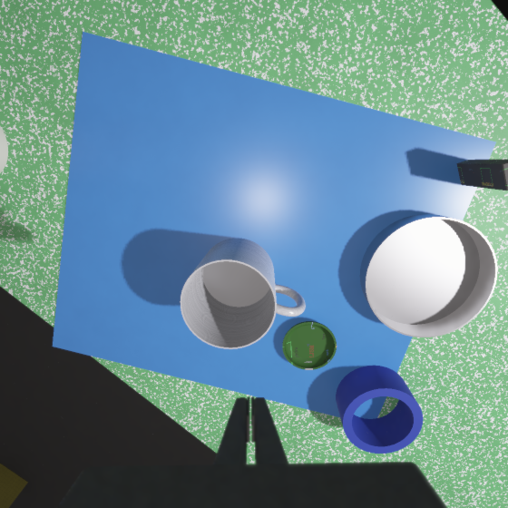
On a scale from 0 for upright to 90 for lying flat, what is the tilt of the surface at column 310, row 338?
about 90°
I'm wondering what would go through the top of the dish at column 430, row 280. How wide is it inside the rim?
about 143 millimetres
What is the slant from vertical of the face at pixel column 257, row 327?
about 1°
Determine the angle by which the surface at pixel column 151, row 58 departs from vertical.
about 90°
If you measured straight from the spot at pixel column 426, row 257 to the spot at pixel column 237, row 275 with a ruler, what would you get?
about 233 millimetres
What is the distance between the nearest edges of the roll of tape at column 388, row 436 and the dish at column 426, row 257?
about 65 millimetres
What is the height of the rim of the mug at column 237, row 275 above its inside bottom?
about 97 millimetres
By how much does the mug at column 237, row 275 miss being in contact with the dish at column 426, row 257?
about 75 millimetres
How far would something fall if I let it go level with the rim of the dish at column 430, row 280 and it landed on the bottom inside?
about 28 millimetres
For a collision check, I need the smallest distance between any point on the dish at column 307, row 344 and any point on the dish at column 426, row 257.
about 57 millimetres
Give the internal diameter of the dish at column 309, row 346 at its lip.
about 65 millimetres
